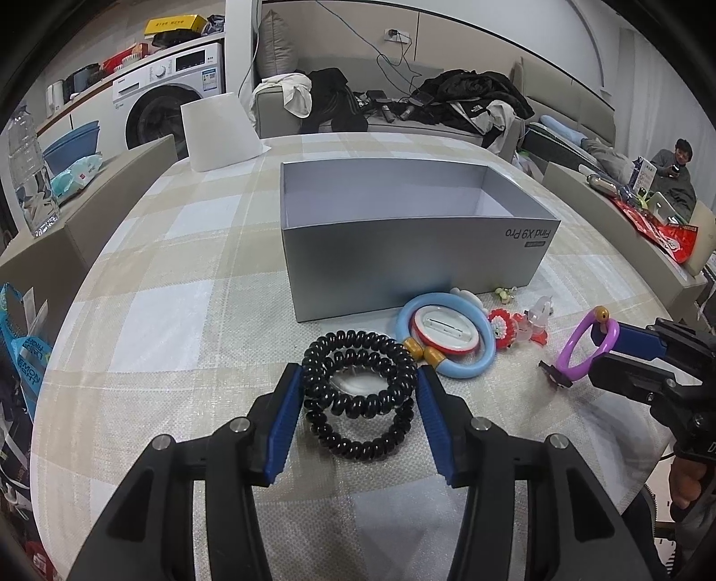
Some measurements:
Need depth of the surface at (197, 280) from the camera. Measure in cm.

18.1cm

Locate the open grey phone box and estimate the distance from the camera (cm). Write 'missing' for anything that's not in the picture.

(403, 250), 13.8cm

Tell me the distance from the viewpoint to the surface at (444, 96). Measure in cm.

108.8cm

